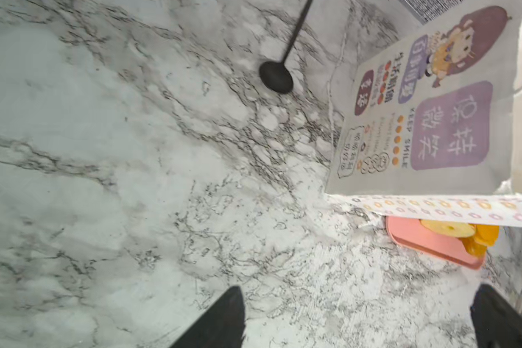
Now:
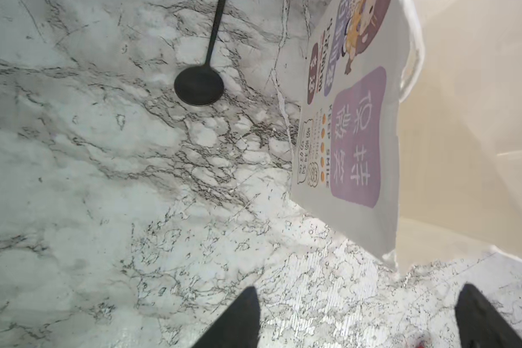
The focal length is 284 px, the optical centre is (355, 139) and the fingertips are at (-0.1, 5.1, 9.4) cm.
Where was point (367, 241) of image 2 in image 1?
[467, 187]
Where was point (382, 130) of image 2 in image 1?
[491, 117]
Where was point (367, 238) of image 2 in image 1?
[469, 185]
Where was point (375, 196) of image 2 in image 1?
[481, 157]
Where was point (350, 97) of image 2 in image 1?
[443, 101]
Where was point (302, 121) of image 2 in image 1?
[348, 128]
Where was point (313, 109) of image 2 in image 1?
[369, 117]
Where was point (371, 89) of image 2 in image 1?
[474, 94]
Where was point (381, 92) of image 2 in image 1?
[488, 95]
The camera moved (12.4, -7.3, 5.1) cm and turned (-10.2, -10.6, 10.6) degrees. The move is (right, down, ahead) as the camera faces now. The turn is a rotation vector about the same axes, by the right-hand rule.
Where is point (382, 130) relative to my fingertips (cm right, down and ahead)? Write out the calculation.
Same point in image 1: (491, 117)
Lens distortion: small
Corrected for the turn = (491, 117) rotated by (10.2, 10.6, -10.6) degrees = (557, 25)
Disparity in x = 557 - 382 = 175 px
Pixels from centre = 557 - 355 = 202 px
Depth = (focal length · move right - pixels from centre · move ahead) / disparity = (284 · 12.4 - 202 · 5.1) / 175 = (3521.6 - 1030.2) / 175 = 2491.4 / 175 = 14.2 cm
Right of the camera = (x - centre x) · depth / focal length = (382 - 355) · 14.2 / 284 = 1.3 cm
Down from the camera = (y - centre y) · depth / focal length = (130 - 139) · 14.2 / 284 = -0.5 cm
Offset = (right, down, depth) - fingertips = (1.3, -0.5, 14.2) - (-0.1, 5.1, 9.4) = (1.4, -5.6, 4.8) cm
Is that point where the fingertips would close? no
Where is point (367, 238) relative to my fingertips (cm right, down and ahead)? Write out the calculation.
Same point in image 1: (469, 185)
Lens distortion: small
Corrected for the turn = (469, 185) rotated by (10.2, 10.6, -10.6) degrees = (537, 107)
Disparity in x = 537 - 367 = 170 px
Pixels from centre = 537 - 355 = 182 px
Depth = (focal length · move right - pixels from centre · move ahead) / disparity = (284 · 12.4 - 182 · 5.1) / 170 = (3521.6 - 928.2) / 170 = 2593.4 / 170 = 15.3 cm
Right of the camera ≈ 0.6 cm
Down from the camera ≈ 4.9 cm
Offset = (right, down, depth) - fingertips = (0.6, 4.9, 15.3) - (-0.1, 5.1, 9.4) = (0.7, -0.2, 5.9) cm
Is that point where the fingertips would close? no
